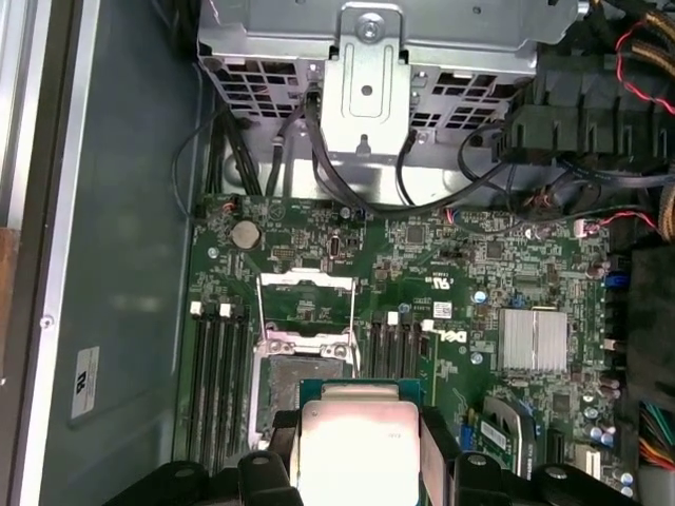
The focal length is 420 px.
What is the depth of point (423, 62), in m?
0.234
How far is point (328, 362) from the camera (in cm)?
29.4
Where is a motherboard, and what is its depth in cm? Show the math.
Location: (308, 289)
Endpoints: (184, 330), (602, 350)
Size in pixels = √((602 − 184)² + (350 − 330)²) = 418 px
Physical size ≈ 29.9 cm
Distance = focal length × physical size ÷ size in pixels = 420 × 29.9 ÷ 418 = 30.0 cm
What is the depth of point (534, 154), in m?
0.242
